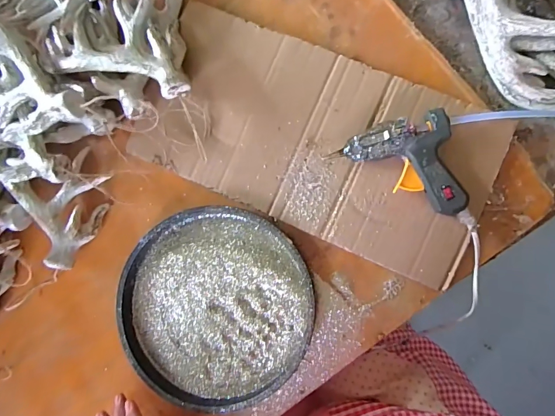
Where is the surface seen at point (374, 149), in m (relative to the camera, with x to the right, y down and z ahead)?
(0.106, -0.063, 0.379)

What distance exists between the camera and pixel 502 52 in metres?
0.39

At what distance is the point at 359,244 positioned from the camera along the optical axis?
403 mm

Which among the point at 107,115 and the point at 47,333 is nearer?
the point at 107,115

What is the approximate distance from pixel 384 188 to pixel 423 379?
0.27 meters

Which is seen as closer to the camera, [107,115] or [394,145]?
[394,145]

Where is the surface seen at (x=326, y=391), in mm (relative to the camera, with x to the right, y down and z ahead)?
(73, 269, 510)

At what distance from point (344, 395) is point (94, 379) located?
33.1cm

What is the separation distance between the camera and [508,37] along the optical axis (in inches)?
14.95

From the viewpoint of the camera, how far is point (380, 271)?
0.40 m

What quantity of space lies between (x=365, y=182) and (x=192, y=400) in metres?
0.32

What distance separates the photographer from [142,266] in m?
0.45

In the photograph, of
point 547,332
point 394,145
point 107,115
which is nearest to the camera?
point 394,145

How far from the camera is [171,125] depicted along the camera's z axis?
432 millimetres

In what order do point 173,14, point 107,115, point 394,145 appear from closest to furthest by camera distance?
point 394,145
point 107,115
point 173,14

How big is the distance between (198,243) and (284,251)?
0.11 metres

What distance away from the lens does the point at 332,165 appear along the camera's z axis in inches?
16.32

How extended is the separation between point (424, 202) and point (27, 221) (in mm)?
474

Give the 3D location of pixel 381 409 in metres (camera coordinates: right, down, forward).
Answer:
(0.135, 0.262, 0.446)

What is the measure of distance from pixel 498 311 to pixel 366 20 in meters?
0.98

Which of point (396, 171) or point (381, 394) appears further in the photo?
point (381, 394)

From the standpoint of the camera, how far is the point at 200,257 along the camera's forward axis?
0.43 meters

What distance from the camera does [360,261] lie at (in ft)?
1.34
